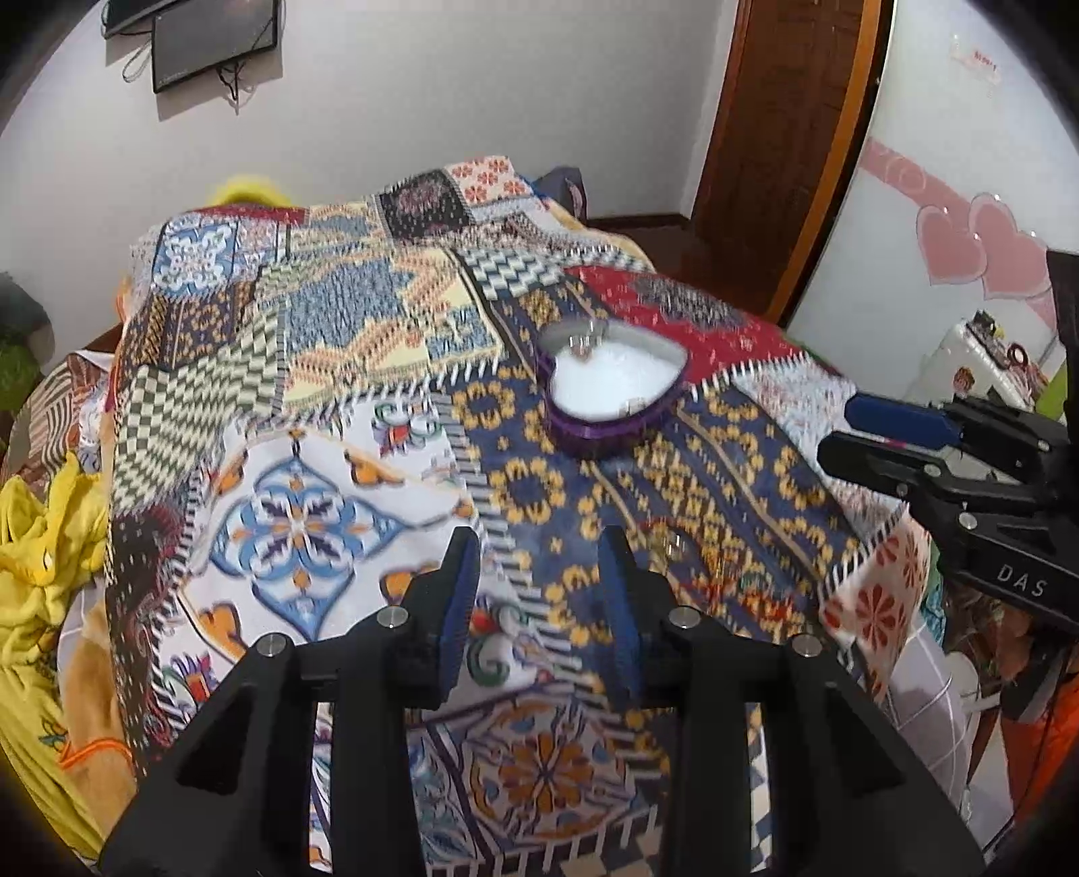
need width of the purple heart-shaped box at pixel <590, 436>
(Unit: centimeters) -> 8 cm, roughly.
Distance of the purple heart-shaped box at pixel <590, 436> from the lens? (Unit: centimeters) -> It's roughly 22 cm from the lens.
